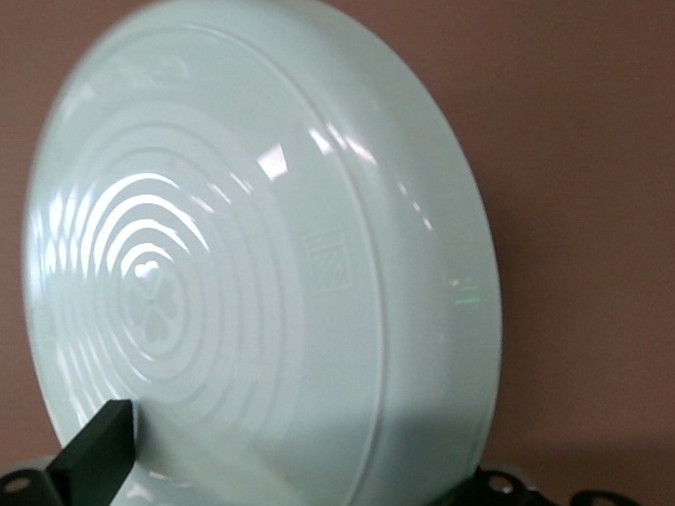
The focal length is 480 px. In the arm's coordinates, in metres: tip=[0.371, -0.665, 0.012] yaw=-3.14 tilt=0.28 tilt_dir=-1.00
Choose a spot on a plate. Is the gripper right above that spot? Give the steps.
Plate: pixel (259, 261)
Where the gripper would land: (278, 412)
Error right in the image ≈ 0.009 m, after correcting for the viewing angle (in raw pixels, the point is left of the landing spot)
Error up in the image ≈ 0.047 m
Image right, in the arm's axes = (cos(yaw), sin(yaw)) = (cos(-3.14), sin(-3.14)) = (-1.000, -0.002)
Image up, in the arm's axes = (-sin(yaw), cos(yaw)) = (0.002, -1.000)
Move = error right × image right + error up × image up = 0.009 × (-1.000, -0.002) + 0.047 × (0.002, -1.000) = (-0.009, -0.047) m
Target = tip + move = (0.371, -0.665) + (-0.009, -0.047) = (0.362, -0.712) m
Distance to move = √((-0.009)² + (-0.047)²) = 0.048 m
Lined up (within 0.02 m)? 0.048 ≥ 0.02, so no
